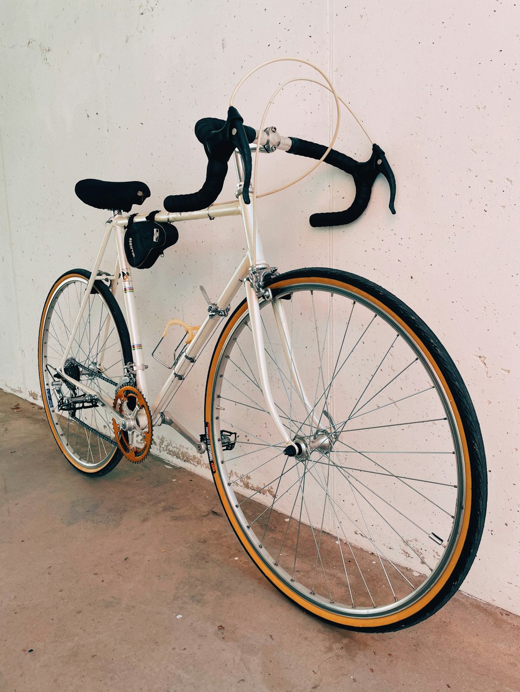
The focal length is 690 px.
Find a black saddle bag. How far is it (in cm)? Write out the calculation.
Pixel: (147, 241)
Edge pixels: (126, 257), (171, 225)
Apparent size = √((171 - 126)² + (257 - 225)²) = 55 px
Actual size ≈ 12.7 cm
Depth = focal length × actual size / apparent size = 690 × 12.7 / 55 = 159.3 cm
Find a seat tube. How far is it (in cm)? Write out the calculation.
Pixel: (132, 313)
Edge pixels: (115, 224), (144, 396)
Apparent size = √((144 - 115)² + (396 - 224)²) = 174 px
Actual size ≈ 42.7 cm
Depth = focal length × actual size / apparent size = 690 × 42.7 / 174 = 169.3 cm
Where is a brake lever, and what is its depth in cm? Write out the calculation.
Pixel: (241, 147)
Edge pixels: (232, 106), (250, 203)
Apparent size = √((250 - 232)² + (203 - 106)²) = 99 px
Actual size ≈ 17.5 cm
Depth = focal length × actual size / apparent size = 690 × 17.5 / 99 = 122.0 cm
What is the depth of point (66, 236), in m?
2.29
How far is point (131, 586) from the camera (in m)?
1.48
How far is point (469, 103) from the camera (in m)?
1.29
